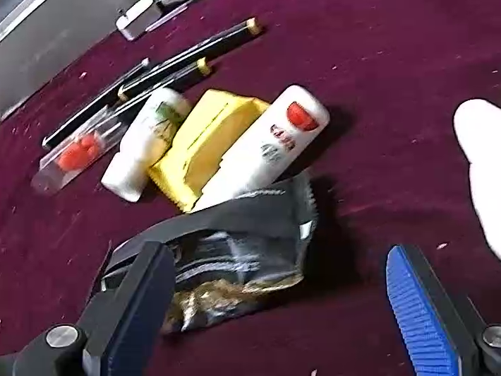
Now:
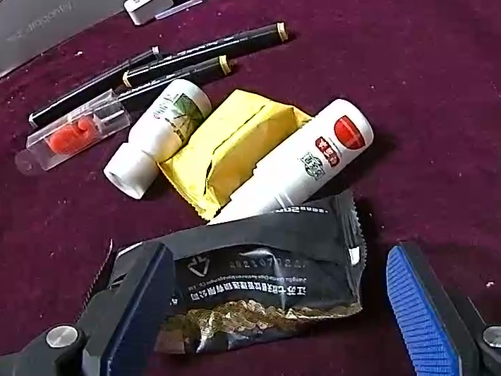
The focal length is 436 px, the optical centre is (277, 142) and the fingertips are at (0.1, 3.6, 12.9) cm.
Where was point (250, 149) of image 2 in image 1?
[217, 143]
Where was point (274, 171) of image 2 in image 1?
[237, 161]
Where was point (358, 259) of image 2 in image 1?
[307, 233]
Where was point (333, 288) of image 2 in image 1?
[284, 262]
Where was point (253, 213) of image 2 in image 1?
[219, 201]
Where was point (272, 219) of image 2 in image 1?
[232, 205]
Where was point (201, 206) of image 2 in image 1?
[182, 202]
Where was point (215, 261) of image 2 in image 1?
[184, 248]
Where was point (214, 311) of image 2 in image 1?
[192, 292]
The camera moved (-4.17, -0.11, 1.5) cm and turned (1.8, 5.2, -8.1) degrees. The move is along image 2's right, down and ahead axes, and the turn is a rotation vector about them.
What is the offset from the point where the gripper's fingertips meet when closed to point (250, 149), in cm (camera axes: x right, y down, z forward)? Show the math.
Same point in image 1: (217, 143)
Lens distortion: small
Without the rotation = (217, 143) rotated by (-1.8, -5.2, 8.1) degrees = (176, 145)
Shift in x = 176 - 250 = -74 px
Pixels from centre = 176 - 277 = -101 px
Depth = (focal length · move right - pixels from centre · move ahead) / shift = (436 · (-4.17) - (-101) · 1.5) / (-74) = (-1818.12 - (-151.5)) / (-74) = -1666.62 / (-74) = 22.5 cm
Right of the camera = (x - centre x) · depth / focal length = (250 - 277) · 22.5 / 436 = -1.4 cm
Down from the camera = (y - centre y) · depth / focal length = (149 - 142) · 22.5 / 436 = 0.4 cm
From the fingertips = (right, down, depth) - fingertips = (-1.4, 0.4, 22.5) - (0.1, 3.6, 12.9) = (-1.5, -3.2, 9.6) cm
Would the fingertips close on that exact spot? no
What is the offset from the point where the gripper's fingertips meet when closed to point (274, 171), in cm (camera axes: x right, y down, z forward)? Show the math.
Same point in image 1: (237, 161)
Lens distortion: small
Without the rotation = (237, 161) rotated by (-1.8, -5.2, 8.1) degrees = (193, 166)
Shift in x = 193 - 274 = -81 px
Pixels from centre = 193 - 277 = -84 px
Depth = (focal length · move right - pixels from centre · move ahead) / shift = (436 · (-4.17) - (-84) · 1.5) / (-81) = (-1818.12 - (-126)) / (-81) = -1692.12 / (-81) = 20.9 cm
Right of the camera = (x - centre x) · depth / focal length = (274 - 277) · 20.9 / 436 = -0.1 cm
Down from the camera = (y - centre y) · depth / focal length = (171 - 142) · 20.9 / 436 = 1.4 cm
From the fingertips = (right, down, depth) - fingertips = (-0.1, 1.4, 20.9) - (0.1, 3.6, 12.9) = (-0.2, -2.2, 8.0) cm
Would the fingertips close on that exact spot? no
